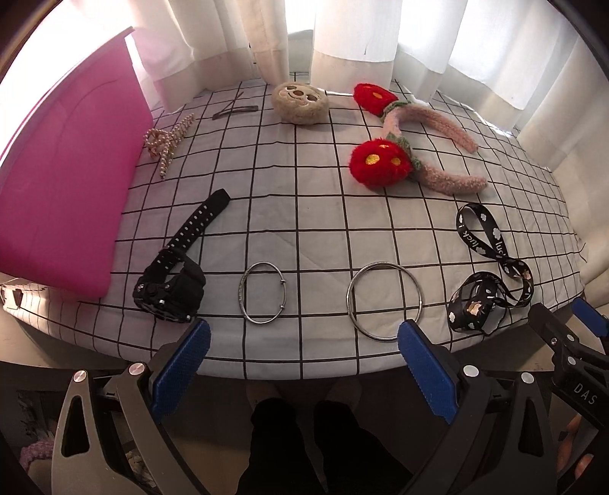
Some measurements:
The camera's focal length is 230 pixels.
Question: Estimate the camera's range to the spot at <457, 166>. Tell me briefly.
Answer: Roughly 25.2 cm from the viewpoint.

Question: Quick one: depth of the spot at <203, 253>? Tell me briefly.
Answer: The depth is 20.9 cm.

Question: Quick one: depth of the spot at <259, 246>? Tell me briefly.
Answer: Maybe 21.2 cm.

